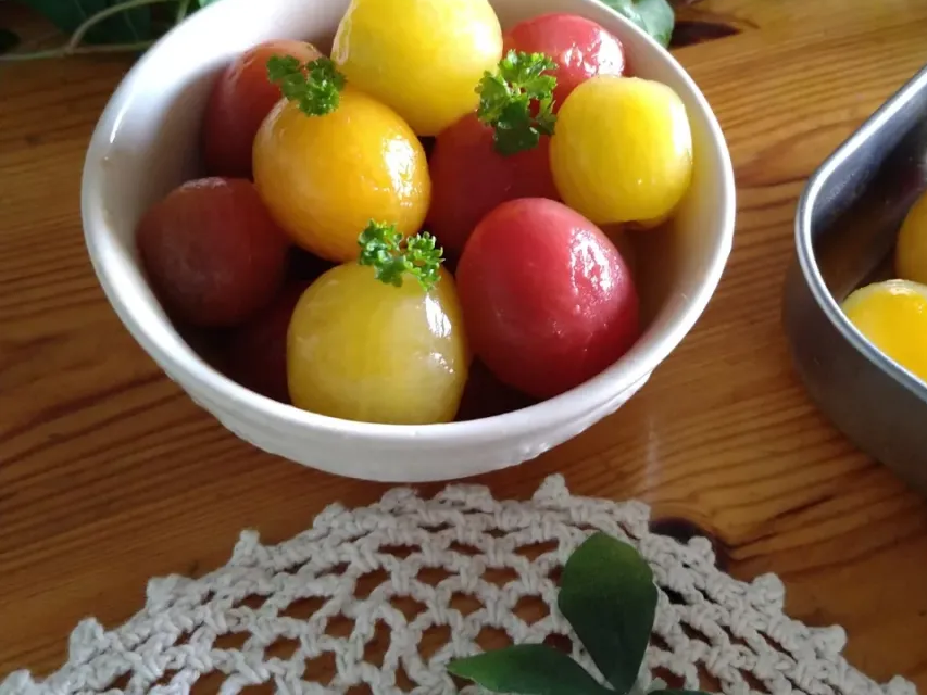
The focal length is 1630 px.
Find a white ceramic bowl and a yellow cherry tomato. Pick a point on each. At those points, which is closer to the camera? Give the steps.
White ceramic bowl: pixel (168, 161), depth ≈ 31.4 cm
Yellow cherry tomato: pixel (378, 349), depth ≈ 27.4 cm
Compare the depths: 27.4 < 31.4
Closer: yellow cherry tomato
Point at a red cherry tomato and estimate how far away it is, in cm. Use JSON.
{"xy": [546, 297], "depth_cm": 27.9}
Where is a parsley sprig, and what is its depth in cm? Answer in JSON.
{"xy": [518, 101], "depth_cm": 29.2}
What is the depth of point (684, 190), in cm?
30.2
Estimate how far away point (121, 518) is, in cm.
30.3
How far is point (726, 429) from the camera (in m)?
0.32
